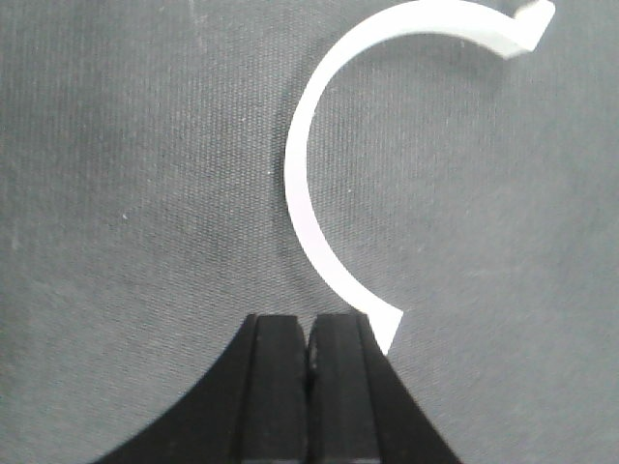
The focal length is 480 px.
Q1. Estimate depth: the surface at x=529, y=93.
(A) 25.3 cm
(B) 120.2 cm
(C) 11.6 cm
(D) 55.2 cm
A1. (A)

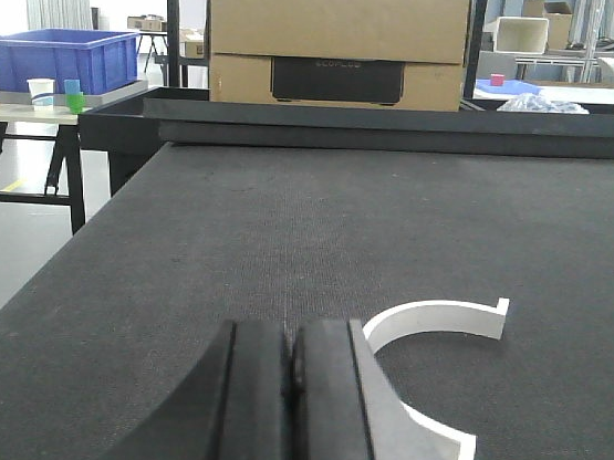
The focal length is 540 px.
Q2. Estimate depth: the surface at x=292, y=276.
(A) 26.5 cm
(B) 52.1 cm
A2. (B)

